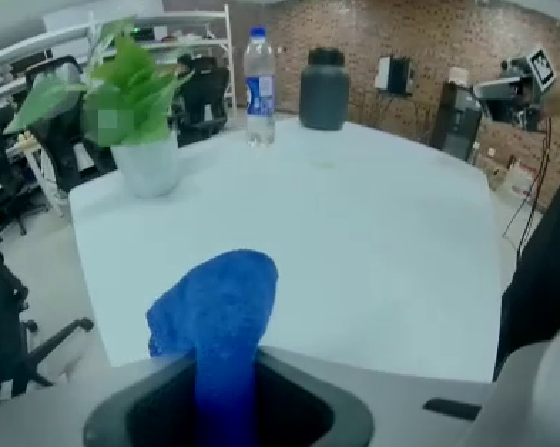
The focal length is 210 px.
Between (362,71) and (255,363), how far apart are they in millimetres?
4785

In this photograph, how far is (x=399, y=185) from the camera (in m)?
0.366

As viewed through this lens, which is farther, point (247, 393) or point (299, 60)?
point (299, 60)

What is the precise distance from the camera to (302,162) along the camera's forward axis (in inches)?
15.74

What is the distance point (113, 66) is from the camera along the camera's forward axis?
0.598 ft

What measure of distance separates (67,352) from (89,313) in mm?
238

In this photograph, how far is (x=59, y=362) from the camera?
0.536 meters

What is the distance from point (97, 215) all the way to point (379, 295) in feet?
1.168

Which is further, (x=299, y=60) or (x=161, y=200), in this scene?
(x=299, y=60)

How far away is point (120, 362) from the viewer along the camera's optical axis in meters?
0.105

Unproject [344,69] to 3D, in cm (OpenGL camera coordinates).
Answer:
(19.0, 40.6, -52.6)

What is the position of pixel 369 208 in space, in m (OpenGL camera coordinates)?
(0.121, 0.020, -0.297)

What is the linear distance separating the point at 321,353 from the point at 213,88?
2.400 metres

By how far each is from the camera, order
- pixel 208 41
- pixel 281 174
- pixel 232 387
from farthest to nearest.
pixel 208 41
pixel 281 174
pixel 232 387

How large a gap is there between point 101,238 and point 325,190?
0.311m

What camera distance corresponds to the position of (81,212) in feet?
0.772

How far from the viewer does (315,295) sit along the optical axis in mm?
179

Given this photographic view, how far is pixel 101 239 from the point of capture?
0.197 m

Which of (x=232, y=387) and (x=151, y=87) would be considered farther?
(x=151, y=87)

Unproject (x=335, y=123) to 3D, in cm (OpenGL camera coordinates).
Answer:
(16.3, 27.7, -59.3)

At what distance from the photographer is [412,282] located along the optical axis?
200mm

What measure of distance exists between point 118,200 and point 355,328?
344 mm

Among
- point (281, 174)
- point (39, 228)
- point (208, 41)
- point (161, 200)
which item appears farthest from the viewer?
point (208, 41)
